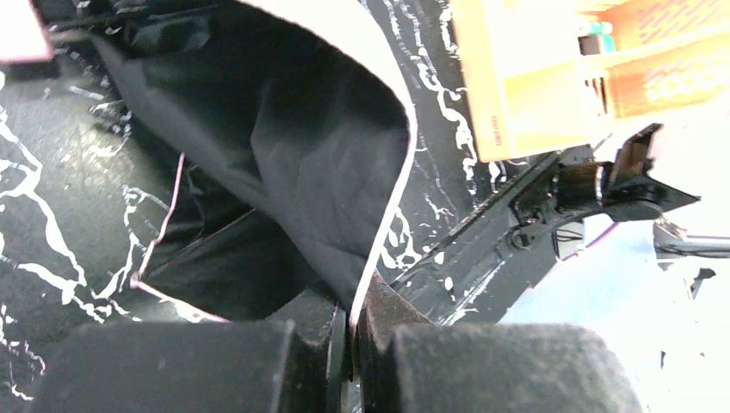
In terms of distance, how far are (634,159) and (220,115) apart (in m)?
0.404

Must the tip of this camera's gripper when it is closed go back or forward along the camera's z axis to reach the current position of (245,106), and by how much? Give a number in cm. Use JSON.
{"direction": "forward", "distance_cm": 5.1}

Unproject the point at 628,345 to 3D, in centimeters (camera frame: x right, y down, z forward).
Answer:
(45.4, 22.7, 61.7)

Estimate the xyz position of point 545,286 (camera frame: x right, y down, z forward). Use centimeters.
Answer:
(24.5, 10.0, 48.4)

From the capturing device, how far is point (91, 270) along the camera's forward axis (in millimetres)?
225

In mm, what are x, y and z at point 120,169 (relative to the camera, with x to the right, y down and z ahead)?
(-151, -26, 234)

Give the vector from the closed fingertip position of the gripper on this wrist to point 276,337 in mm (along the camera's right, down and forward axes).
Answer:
(-5, -6, -116)

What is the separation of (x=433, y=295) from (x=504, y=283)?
0.369 feet

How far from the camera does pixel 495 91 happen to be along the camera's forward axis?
379 mm

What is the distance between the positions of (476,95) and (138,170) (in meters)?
0.327

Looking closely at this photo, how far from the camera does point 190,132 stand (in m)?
0.190

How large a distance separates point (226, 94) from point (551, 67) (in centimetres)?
32.4

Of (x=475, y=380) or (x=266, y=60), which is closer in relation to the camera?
(x=475, y=380)

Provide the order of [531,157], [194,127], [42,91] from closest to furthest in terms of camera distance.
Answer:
[194,127] < [42,91] < [531,157]

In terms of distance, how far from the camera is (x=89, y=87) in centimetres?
22.5

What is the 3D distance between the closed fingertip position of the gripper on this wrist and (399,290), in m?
0.216

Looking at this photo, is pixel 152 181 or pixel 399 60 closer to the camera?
pixel 152 181

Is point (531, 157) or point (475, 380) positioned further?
point (531, 157)

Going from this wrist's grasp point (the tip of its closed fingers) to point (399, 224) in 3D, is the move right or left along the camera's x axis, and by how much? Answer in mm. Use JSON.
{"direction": "right", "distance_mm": 42}

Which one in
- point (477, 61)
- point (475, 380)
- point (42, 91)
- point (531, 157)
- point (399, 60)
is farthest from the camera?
point (531, 157)

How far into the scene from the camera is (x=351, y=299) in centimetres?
9.0

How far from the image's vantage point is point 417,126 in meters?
0.369

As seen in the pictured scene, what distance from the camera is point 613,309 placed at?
0.587 m

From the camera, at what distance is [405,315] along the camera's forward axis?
0.272 ft

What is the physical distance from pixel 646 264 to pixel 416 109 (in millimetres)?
572

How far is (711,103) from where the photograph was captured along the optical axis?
0.310 m

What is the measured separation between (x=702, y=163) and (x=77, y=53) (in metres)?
0.492
